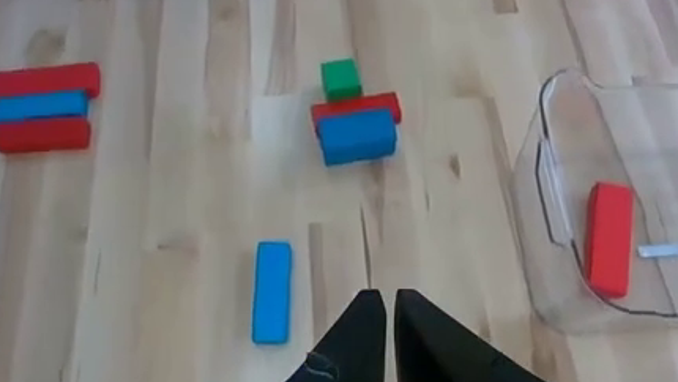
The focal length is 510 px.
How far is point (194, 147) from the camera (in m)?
0.439
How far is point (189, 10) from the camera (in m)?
0.499
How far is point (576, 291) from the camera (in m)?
0.393
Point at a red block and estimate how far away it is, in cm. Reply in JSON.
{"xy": [73, 76], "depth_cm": 44.9}
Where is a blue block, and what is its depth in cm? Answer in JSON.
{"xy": [273, 284], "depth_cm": 37.8}
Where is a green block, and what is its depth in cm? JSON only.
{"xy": [339, 71], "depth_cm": 43.6}
